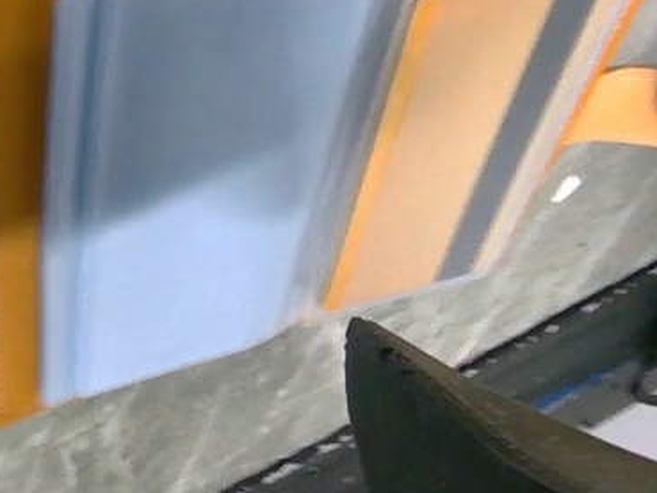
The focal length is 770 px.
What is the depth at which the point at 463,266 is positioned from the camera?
22.5cm

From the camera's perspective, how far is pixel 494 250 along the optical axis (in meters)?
0.228

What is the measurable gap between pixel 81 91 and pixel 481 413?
78mm

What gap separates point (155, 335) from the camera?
169mm

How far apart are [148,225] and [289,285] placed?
0.168ft

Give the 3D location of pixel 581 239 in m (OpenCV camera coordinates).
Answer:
(0.084, -0.003, 0.287)

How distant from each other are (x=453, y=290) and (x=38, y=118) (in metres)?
0.164

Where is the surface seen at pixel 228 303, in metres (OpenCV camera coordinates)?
(-0.023, 0.013, 0.176)

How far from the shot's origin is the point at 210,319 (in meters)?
0.177

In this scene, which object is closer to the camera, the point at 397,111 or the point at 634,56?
the point at 397,111

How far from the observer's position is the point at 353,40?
0.150m

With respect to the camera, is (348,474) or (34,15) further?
(348,474)

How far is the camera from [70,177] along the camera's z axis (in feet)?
0.432

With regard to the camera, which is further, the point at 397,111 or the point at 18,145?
the point at 397,111

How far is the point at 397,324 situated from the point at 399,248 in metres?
0.055

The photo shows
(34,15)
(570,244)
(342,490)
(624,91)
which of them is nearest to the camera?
(34,15)

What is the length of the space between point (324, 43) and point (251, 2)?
0.019 m

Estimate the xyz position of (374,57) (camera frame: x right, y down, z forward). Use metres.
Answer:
(0.008, -0.037, 0.157)

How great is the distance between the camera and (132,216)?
14.2 centimetres

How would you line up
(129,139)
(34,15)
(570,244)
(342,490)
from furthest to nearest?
1. (342,490)
2. (570,244)
3. (129,139)
4. (34,15)

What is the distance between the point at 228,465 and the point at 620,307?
0.187 metres

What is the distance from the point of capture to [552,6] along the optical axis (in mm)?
174

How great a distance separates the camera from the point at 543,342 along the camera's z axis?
329 mm
